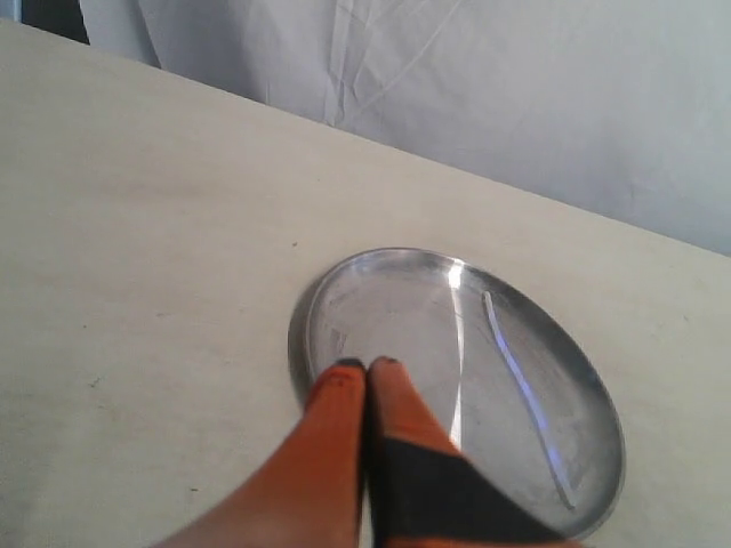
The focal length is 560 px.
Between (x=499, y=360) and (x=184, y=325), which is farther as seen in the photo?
(x=499, y=360)

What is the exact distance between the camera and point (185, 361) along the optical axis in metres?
0.36

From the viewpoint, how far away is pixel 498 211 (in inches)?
26.86

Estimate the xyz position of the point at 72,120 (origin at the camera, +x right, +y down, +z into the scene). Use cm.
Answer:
(-26.1, -11.5, 50.8)

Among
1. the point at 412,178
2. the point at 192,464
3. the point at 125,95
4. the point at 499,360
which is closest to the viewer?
the point at 192,464

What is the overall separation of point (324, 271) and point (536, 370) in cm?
19.7

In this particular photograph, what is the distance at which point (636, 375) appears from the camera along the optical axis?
1.750ft

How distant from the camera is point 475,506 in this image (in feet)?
0.22

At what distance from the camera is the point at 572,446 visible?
42.4 centimetres

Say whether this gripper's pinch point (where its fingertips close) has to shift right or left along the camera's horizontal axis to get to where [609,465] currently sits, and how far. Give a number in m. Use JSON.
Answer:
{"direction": "right", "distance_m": 0.176}

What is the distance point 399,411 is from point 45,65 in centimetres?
60.1

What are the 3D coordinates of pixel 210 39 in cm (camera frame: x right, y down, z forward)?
(-21.2, -28.9, 78.1)

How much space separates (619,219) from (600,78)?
0.864ft

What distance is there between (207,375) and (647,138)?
76.4 cm

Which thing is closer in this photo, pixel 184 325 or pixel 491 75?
pixel 184 325

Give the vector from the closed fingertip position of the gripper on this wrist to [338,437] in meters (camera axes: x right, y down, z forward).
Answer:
(-0.005, -0.004, -0.036)

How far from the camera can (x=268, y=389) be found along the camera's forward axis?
0.37 m

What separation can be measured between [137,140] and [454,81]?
0.47 meters

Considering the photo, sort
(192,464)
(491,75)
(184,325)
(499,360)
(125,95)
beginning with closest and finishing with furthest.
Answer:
(192,464) < (184,325) < (499,360) < (125,95) < (491,75)

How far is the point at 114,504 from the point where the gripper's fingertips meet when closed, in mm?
232

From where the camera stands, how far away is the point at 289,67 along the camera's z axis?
2.608 ft

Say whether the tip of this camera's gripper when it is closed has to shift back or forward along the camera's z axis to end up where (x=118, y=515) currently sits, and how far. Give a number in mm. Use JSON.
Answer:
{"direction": "forward", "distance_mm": 164}

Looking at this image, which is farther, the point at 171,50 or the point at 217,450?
the point at 171,50

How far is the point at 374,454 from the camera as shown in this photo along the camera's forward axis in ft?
0.31

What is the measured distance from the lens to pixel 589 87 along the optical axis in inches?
31.78

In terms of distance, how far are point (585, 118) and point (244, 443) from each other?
27.98 inches

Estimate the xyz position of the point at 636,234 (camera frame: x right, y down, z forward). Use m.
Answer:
(0.375, -0.019, 0.780)
